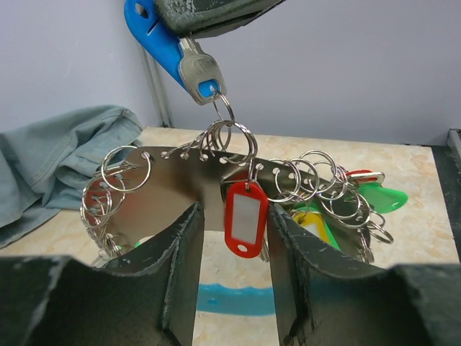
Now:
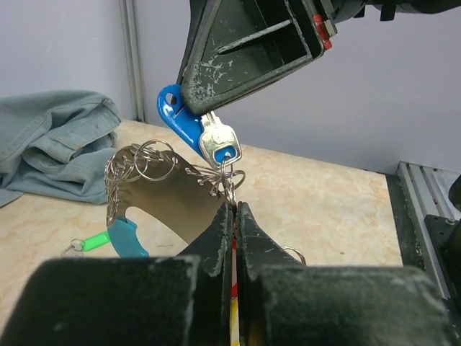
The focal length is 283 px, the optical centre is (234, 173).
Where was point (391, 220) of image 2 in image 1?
[440, 199]
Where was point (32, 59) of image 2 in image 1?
[54, 84]
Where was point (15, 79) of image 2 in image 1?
[42, 105]
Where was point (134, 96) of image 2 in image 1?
[157, 103]
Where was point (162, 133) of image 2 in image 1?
[186, 136]
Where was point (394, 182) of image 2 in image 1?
[443, 153]
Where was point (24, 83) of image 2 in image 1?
[50, 108]
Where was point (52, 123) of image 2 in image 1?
[78, 141]
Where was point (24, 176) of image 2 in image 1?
[61, 194]
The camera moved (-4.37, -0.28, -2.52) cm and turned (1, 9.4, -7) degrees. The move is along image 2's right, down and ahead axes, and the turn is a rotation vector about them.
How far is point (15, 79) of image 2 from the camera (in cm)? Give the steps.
Match in image 1: (42, 105)
Lens distortion: small
With the camera's turn undone = (42, 105) rotated by (-1, -9.4, 7) degrees = (-22, 72)
Shift in x = -22 - 15 = -37 px
Pixels from centre = -22 - 234 = -256 px
Depth = (focal length * move right - pixels from centre * move ahead) / shift = (283 * (-4.37) - (-256) * (-2.52)) / (-37) = (-1236.71 - 645.12) / (-37) = -1881.83 / (-37) = 50.9 cm
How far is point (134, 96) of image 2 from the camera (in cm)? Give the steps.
Match in image 1: (157, 103)
Lens distortion: small
With the camera's turn undone = (157, 103) rotated by (-1, -9.4, 7) degrees = (115, 92)
Shift in x = 115 - 134 = -19 px
Pixels from centre = 115 - 234 = -119 px
Depth = (focal length * move right - pixels from centre * move ahead) / shift = (283 * (-4.37) - (-119) * (-2.52)) / (-19) = (-1236.71 - 299.88) / (-19) = -1536.59 / (-19) = 80.9 cm
